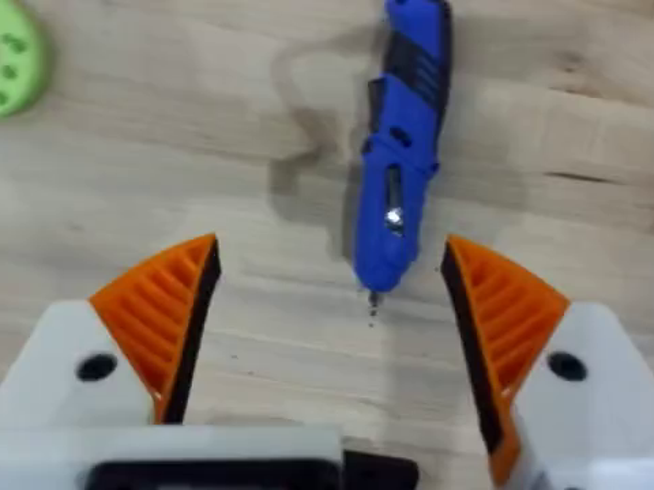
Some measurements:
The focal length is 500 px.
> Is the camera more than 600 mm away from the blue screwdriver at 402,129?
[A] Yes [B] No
[B] No
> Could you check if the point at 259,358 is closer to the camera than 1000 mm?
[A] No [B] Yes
[B] Yes
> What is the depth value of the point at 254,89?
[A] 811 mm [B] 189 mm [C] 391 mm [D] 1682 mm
[C] 391 mm
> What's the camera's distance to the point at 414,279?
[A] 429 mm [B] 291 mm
[A] 429 mm
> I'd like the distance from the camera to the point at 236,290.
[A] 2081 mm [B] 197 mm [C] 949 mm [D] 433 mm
[D] 433 mm
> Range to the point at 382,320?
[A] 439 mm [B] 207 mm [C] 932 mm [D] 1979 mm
[A] 439 mm
